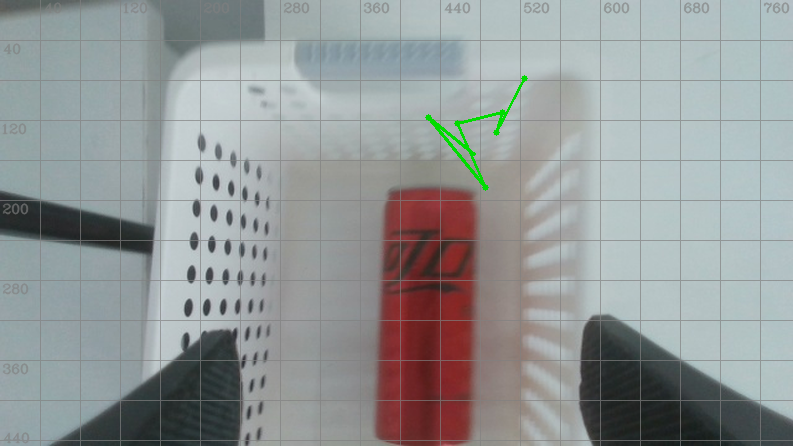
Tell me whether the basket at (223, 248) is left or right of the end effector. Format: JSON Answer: {"answer": "left"}
